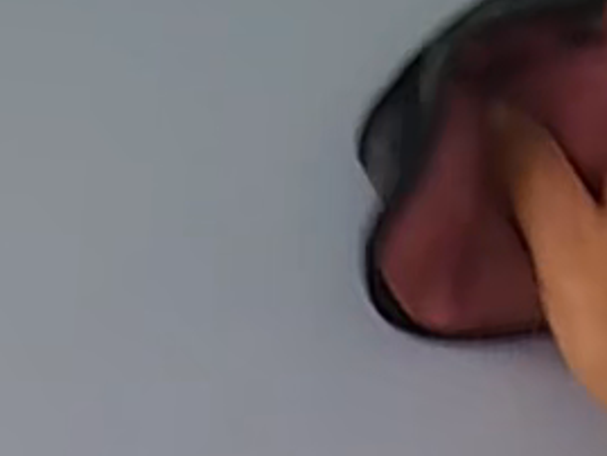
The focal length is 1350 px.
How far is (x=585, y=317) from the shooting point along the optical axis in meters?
0.406

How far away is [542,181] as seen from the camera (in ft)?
1.367

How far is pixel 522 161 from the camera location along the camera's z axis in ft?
1.390

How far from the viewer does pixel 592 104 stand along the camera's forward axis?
43.3 cm

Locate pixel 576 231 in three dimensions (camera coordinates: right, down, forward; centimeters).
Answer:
(8.3, 0.1, 40.5)

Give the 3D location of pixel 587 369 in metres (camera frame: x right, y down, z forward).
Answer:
(0.087, 0.043, 0.406)

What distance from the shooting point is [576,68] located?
1.419 ft

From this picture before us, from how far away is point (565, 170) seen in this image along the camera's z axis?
419mm

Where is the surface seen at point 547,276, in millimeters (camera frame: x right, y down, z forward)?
(76, 15, 414)

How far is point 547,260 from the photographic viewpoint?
0.412 meters

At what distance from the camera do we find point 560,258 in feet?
1.344

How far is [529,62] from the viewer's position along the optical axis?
434mm
